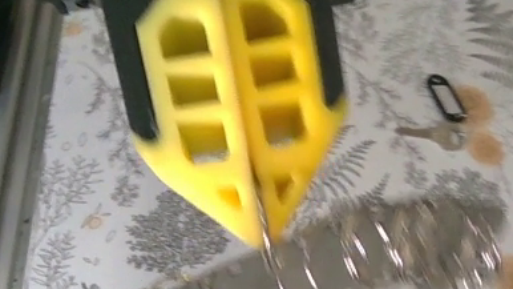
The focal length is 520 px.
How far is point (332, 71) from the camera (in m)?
0.121
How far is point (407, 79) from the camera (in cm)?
42.8
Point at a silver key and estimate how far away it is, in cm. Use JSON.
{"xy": [447, 136], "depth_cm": 39.9}
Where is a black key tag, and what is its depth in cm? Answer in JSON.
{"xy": [444, 96], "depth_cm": 41.8}
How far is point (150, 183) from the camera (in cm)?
34.7
